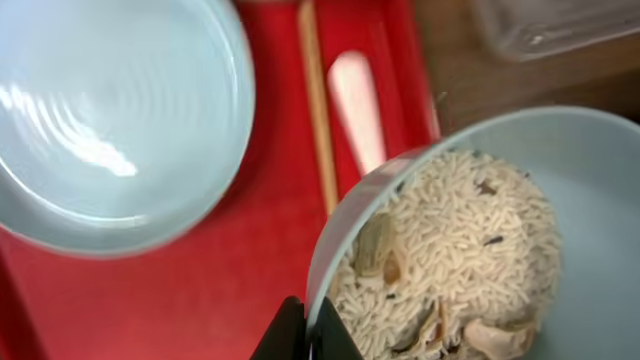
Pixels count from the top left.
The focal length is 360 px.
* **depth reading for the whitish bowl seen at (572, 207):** 5 in
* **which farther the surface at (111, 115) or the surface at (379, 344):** The surface at (111, 115)
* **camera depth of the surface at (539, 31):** 9 in
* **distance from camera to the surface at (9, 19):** 8 in
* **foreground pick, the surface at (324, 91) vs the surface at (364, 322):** The surface at (364, 322)
